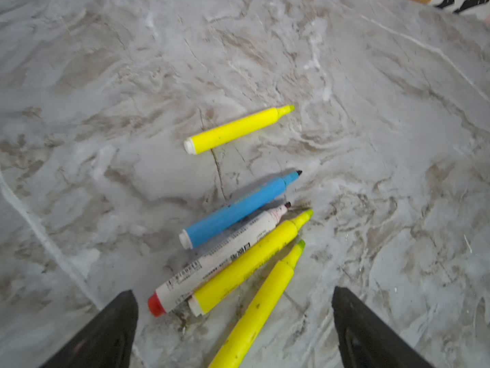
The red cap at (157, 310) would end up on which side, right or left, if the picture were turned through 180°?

right

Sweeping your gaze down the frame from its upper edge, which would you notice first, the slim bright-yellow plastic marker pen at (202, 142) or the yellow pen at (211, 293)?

the slim bright-yellow plastic marker pen

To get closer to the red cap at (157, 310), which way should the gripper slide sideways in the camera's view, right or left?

left

